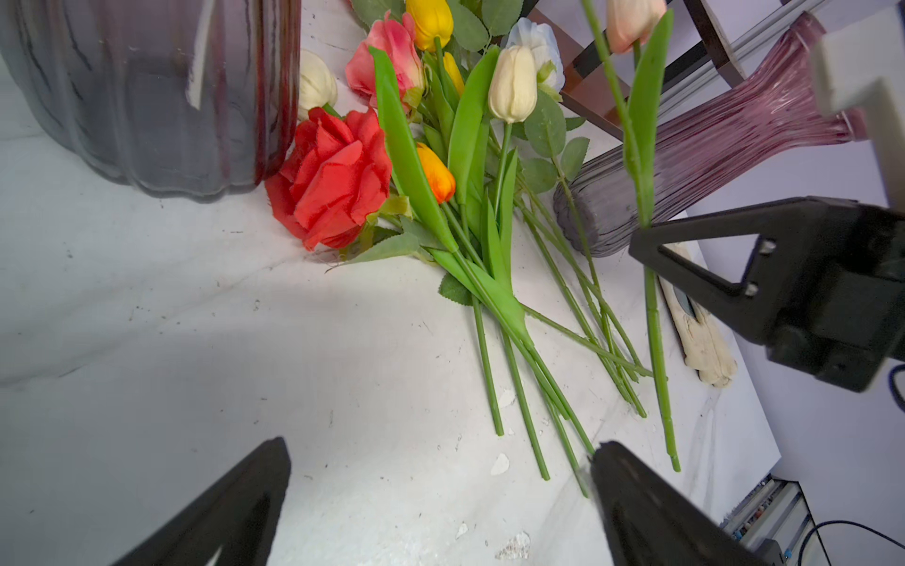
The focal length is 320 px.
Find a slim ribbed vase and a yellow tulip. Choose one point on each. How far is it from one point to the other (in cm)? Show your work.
Slim ribbed vase: pixel (761, 119), depth ~ 24.1 cm
Yellow tulip: pixel (441, 179), depth ~ 22.1 cm
Offset in the image plane ~ 24.9 cm
Depth offset = 24.1 - 22.1 = 2.0 cm
Distance = sqrt(offset in the image plane**2 + depth offset**2) = sqrt(24.9**2 + 2.0**2) = 25.0 cm
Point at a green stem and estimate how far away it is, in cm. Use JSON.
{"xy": [507, 343], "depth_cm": 25.6}
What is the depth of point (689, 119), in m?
0.273
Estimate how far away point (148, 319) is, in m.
0.143
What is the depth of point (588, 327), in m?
0.326
